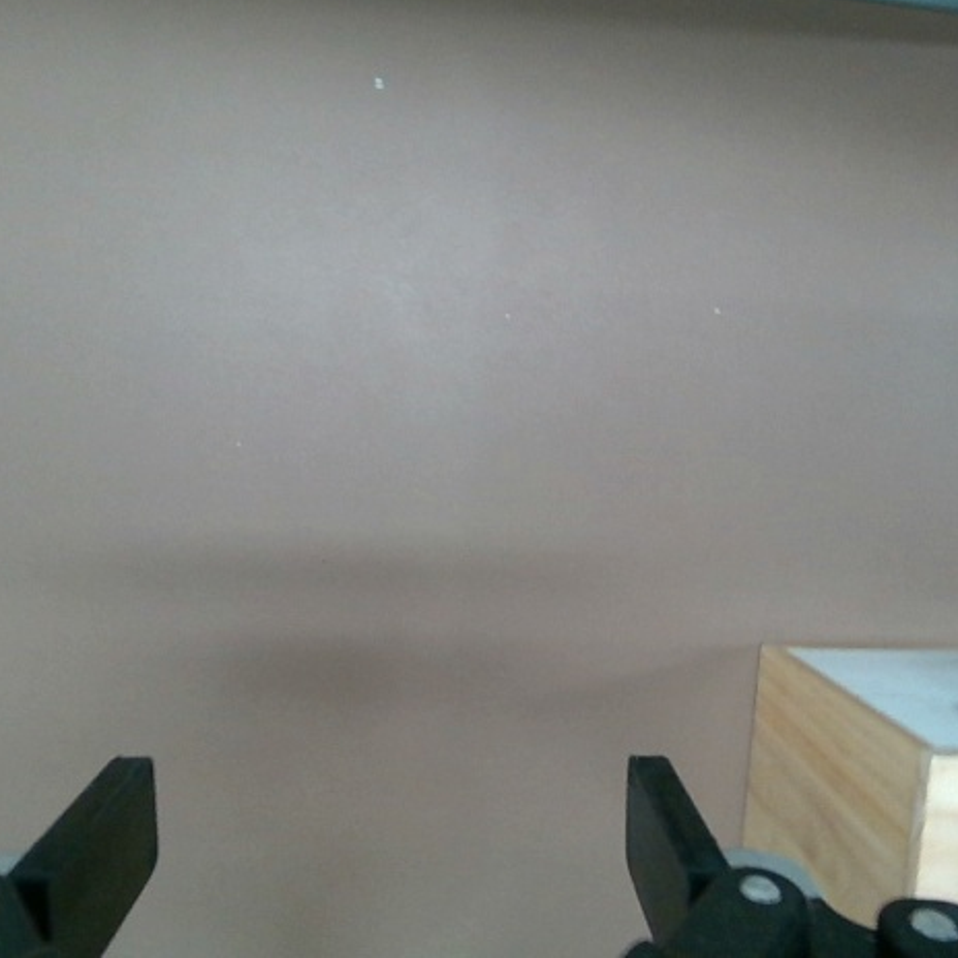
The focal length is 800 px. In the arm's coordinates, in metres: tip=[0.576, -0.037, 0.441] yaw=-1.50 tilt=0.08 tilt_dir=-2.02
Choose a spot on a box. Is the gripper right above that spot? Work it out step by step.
Box: pixel (899, 797)
Spot straight below the gripper: (390, 480)
Gap right in the picture ≈ 0.296 m
Gap up in the picture ≈ -0.176 m
Picture right, in the arm's axes = (cos(yaw), sin(yaw)) = (cos(-1.50), sin(-1.50)) = (0.071, -0.997)
Picture up, in the arm's axes = (-sin(yaw), cos(yaw)) = (0.997, 0.071)
Move = gap right * picture right + gap up * picture up = 0.296 * (0.071, -0.997) + (-0.176) * (0.997, 0.071) = (-0.154, -0.308) m
Target = tip + move = (0.576, -0.037) + (-0.154, -0.308) = (0.422, -0.345) m
Length of the move = sqrt((-0.154)^2 + (-0.308)^2) = 0.344 m
Lined up (within 0.02 m)? 0.344 >= 0.02, so no
